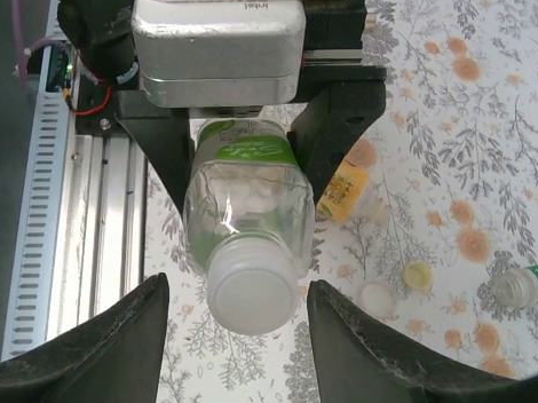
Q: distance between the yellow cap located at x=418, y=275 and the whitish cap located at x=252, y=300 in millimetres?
About 405 mm
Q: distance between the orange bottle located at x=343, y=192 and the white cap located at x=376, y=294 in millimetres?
About 119 mm
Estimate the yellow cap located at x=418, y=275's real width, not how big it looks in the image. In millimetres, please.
About 33 mm
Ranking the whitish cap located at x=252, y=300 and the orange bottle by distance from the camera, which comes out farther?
The orange bottle
